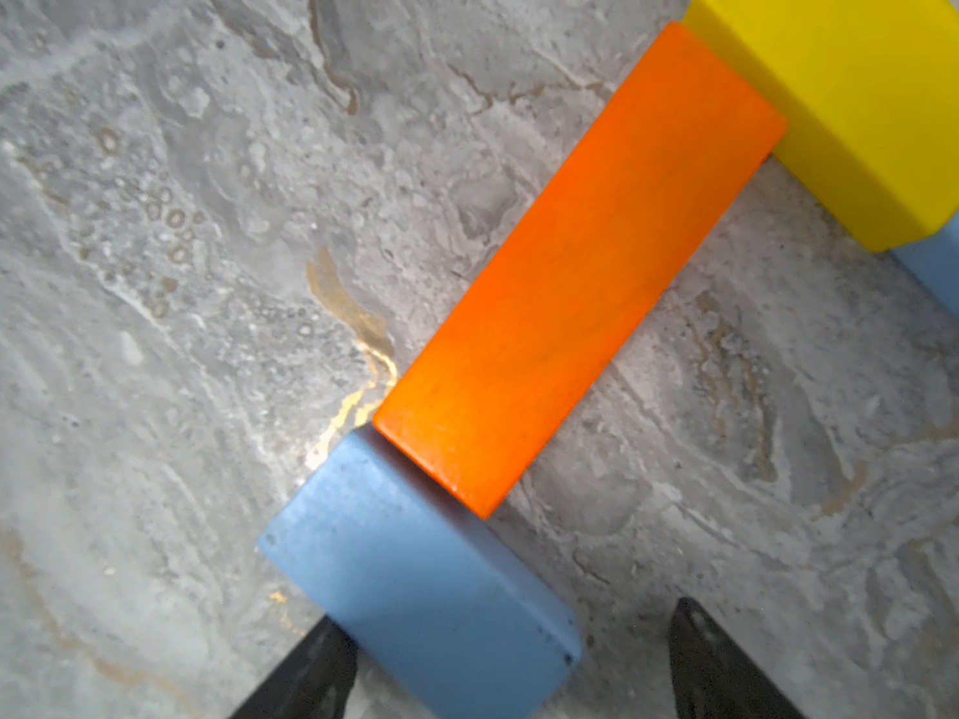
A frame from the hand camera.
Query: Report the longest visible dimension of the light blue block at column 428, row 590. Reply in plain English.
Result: Around 6.0 centimeters, longest side.
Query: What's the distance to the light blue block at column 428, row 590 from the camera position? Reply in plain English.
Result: Approximately 8.3 centimeters.
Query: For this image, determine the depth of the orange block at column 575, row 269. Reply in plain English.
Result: I'd say 8.0 centimeters.
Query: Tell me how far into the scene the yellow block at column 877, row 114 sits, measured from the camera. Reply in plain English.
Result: Somewhere near 7.8 centimeters.
